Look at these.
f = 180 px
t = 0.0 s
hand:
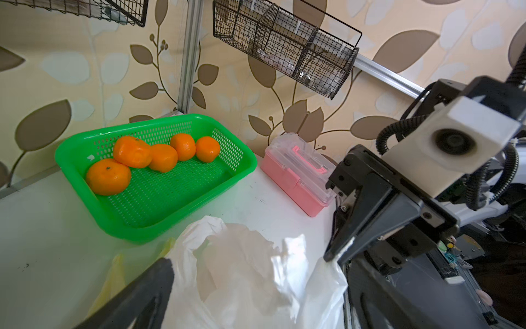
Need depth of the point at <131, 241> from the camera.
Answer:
0.356 m
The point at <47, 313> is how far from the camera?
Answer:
0.257 m
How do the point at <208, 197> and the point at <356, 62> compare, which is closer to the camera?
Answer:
The point at <208, 197>
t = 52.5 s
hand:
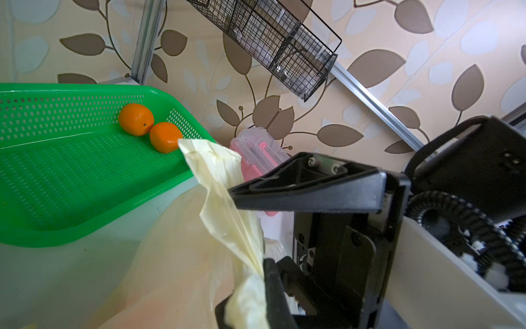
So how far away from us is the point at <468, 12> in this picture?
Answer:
0.443 m
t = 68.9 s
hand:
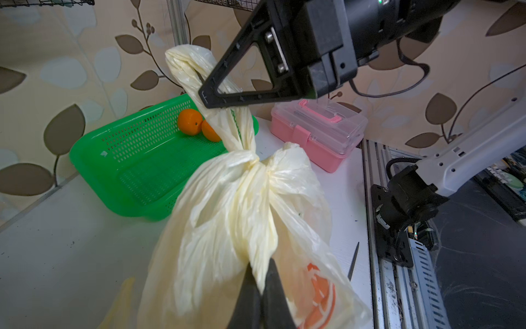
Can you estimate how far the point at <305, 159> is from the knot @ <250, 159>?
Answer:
0.044 m
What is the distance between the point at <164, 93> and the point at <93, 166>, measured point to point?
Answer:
0.386 m
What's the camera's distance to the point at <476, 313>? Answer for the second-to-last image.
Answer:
0.076 m
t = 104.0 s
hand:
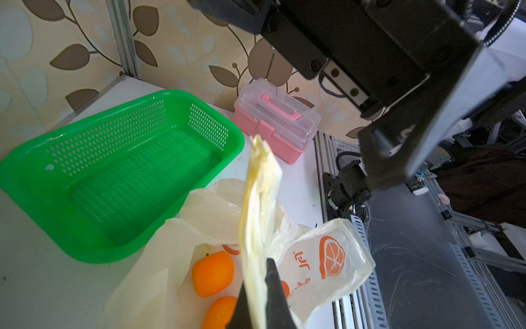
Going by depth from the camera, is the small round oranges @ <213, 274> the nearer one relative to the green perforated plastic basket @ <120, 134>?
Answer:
Yes
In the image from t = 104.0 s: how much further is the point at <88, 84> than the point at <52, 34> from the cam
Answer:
0.116 m
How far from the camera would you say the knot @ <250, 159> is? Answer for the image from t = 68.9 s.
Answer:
0.124 m
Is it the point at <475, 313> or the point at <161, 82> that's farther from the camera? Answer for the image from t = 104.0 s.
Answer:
The point at <161, 82>
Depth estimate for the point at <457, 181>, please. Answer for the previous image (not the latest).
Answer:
0.320 m
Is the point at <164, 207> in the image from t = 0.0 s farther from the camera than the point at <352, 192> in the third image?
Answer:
No
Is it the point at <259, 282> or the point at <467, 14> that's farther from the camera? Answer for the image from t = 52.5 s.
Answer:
The point at <467, 14>
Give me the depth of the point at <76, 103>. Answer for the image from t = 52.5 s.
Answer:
0.363 m
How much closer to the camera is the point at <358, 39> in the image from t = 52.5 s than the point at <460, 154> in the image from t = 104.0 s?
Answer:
0.783 m
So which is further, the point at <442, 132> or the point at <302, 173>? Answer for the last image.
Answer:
The point at <302, 173>
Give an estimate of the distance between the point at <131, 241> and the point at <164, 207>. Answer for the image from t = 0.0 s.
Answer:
0.089 m
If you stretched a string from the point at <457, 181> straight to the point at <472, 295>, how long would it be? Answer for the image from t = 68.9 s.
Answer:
0.233 m
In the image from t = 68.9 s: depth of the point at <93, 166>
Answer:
0.390 m
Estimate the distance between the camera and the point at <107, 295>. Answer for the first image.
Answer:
0.284 m
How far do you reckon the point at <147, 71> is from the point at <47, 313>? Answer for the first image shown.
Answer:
0.541 m
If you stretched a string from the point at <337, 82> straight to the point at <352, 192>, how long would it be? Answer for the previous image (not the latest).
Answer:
0.437 m
